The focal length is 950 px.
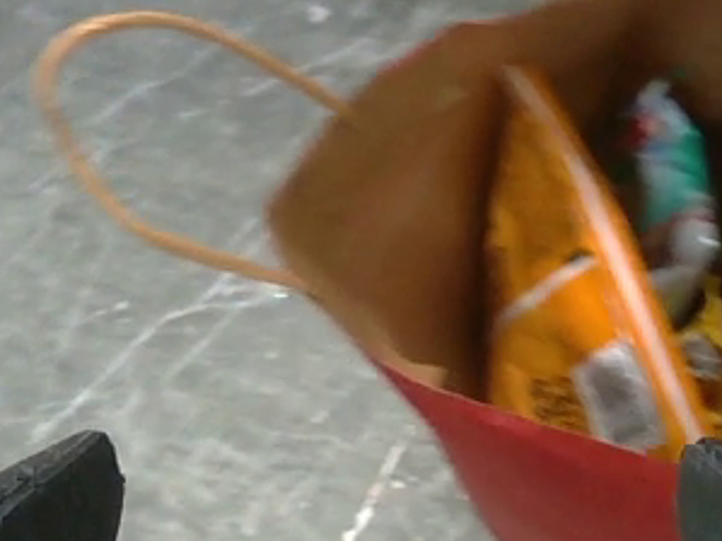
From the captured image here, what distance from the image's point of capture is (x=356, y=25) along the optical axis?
61.2 centimetres

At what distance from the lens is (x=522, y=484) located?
291 mm

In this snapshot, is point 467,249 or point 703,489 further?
point 467,249

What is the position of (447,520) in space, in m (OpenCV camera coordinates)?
(0.046, 0.133, 0.497)

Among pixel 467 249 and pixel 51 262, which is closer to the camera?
pixel 467 249

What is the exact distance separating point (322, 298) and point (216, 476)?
0.262 meters

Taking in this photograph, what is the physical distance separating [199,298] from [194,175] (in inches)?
3.18

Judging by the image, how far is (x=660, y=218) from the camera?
0.408 m

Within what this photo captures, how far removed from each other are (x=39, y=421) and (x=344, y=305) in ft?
1.051

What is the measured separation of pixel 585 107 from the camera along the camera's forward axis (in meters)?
0.430

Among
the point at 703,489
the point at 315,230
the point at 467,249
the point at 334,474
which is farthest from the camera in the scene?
the point at 334,474

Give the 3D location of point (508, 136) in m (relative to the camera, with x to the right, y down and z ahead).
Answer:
(0.061, -0.054, 0.390)

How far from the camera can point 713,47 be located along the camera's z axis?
1.315 ft

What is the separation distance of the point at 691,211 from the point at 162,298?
1.038 ft

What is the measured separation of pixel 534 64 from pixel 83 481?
0.284 metres

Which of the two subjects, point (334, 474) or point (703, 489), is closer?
point (703, 489)

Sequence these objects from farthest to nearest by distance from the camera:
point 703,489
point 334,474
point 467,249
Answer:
1. point 334,474
2. point 467,249
3. point 703,489

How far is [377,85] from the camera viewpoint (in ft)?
1.030

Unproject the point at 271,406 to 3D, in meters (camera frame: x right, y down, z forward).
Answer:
(-0.050, 0.078, 0.539)

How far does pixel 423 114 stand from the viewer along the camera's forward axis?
0.345 metres

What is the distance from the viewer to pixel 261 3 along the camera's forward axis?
633 mm

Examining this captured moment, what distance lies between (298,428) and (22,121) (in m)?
0.283

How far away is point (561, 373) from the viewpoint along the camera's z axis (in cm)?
36.9
